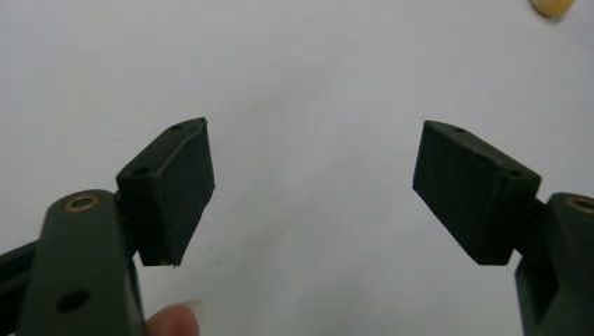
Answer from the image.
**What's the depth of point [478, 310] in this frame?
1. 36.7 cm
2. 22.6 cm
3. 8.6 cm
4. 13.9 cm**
4.

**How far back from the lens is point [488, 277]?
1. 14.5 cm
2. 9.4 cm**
1.

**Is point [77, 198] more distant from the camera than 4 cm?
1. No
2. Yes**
2.

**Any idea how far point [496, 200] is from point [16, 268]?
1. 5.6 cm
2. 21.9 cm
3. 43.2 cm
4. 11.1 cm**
4.

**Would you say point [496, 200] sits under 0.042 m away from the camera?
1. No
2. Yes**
1.

